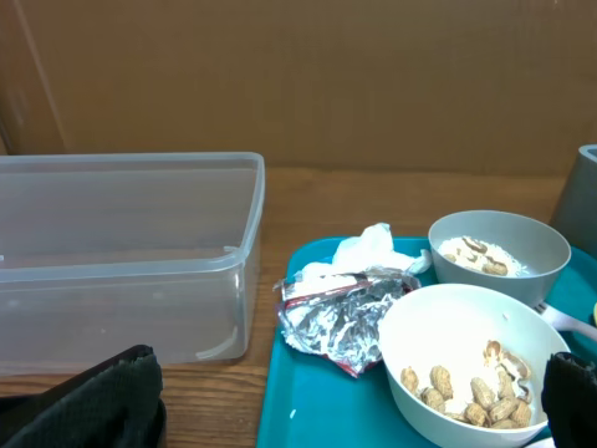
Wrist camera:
What advance is still needed to bring the fingertips level with the foil at (x=333, y=306)? Roughly 0.178m.
In this picture, the foil at (x=333, y=306) is left of the gripper or right? Left.
